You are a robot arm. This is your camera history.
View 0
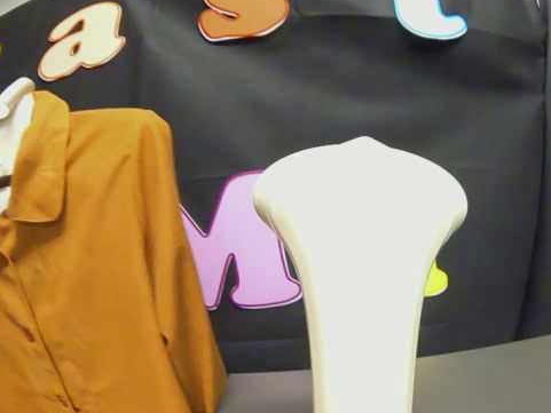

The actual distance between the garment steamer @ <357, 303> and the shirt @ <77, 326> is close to 36 cm.
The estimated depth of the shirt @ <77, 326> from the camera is 35 cm.
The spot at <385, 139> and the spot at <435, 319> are 51 cm apart.
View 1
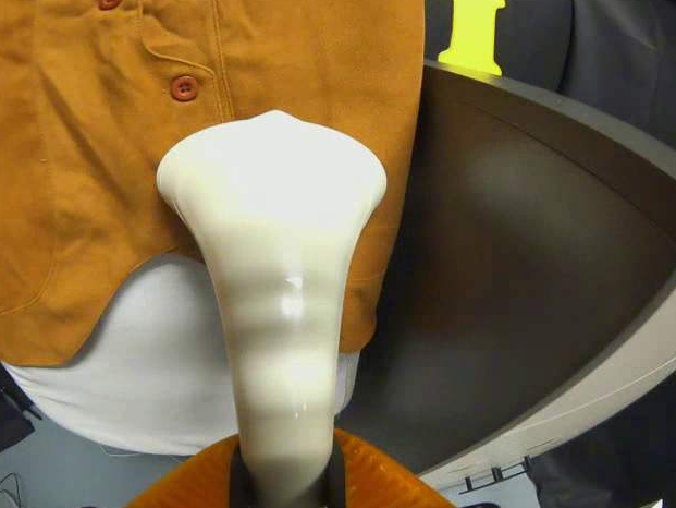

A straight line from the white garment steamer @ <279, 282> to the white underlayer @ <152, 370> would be 19 cm long.
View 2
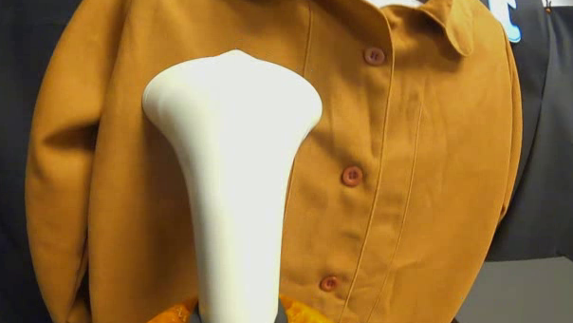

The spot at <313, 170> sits 22 cm from the camera.
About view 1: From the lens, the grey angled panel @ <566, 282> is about 11 cm away.
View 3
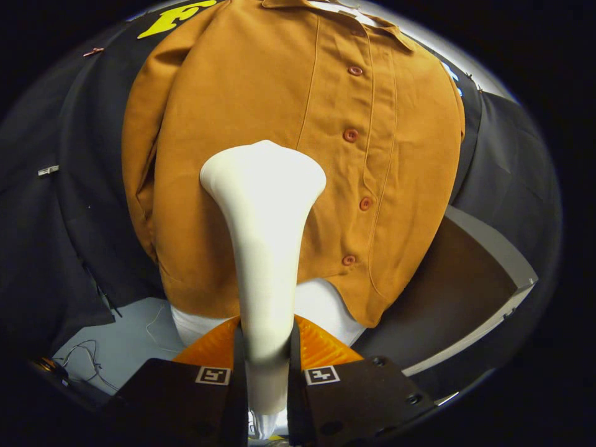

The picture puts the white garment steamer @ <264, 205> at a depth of 12 cm.
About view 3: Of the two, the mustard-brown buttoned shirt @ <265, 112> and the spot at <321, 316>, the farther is the spot at <321, 316>.
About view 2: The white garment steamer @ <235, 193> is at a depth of 12 cm.
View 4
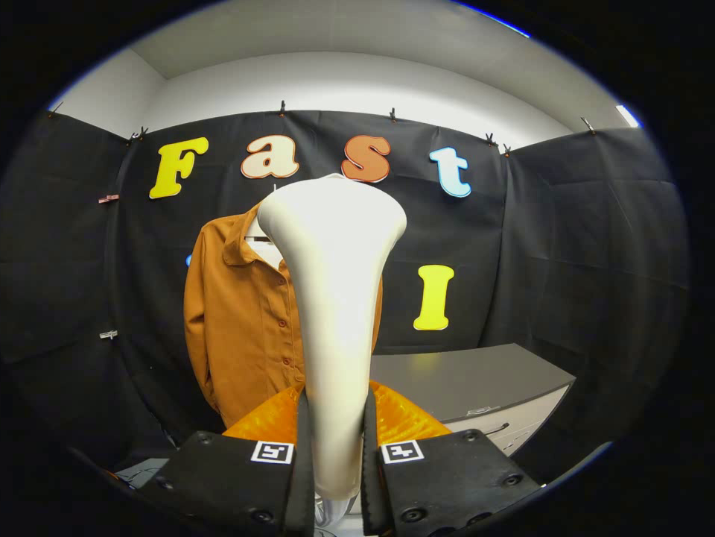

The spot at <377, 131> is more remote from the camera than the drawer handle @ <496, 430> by 60 cm.
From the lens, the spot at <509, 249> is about 104 cm away.
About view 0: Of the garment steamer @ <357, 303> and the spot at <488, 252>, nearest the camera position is the garment steamer @ <357, 303>.
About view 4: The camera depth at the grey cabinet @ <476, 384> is 45 cm.
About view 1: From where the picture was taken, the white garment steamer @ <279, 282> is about 12 cm away.
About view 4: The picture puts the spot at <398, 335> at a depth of 102 cm.
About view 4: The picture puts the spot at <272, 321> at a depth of 49 cm.
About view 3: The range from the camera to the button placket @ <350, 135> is 19 cm.
